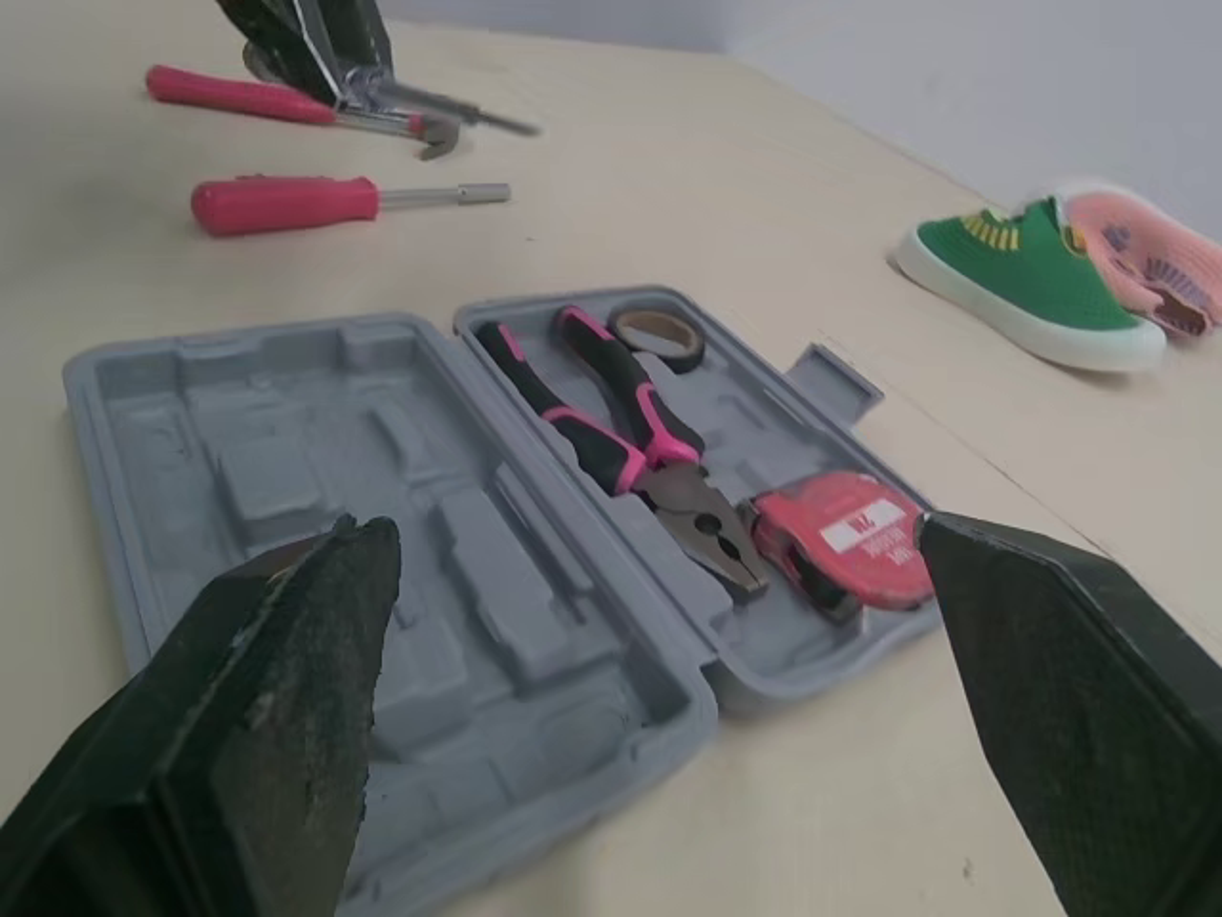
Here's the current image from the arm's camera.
Swiping on a touchscreen showing this image from the dark tape roll straight over to the red handle, would the swipe go right or left?
a) left
b) right
a
From the camera's perspective, is 'to the left of the dark tape roll' a wrong description of where the red handle is?
a) yes
b) no
b
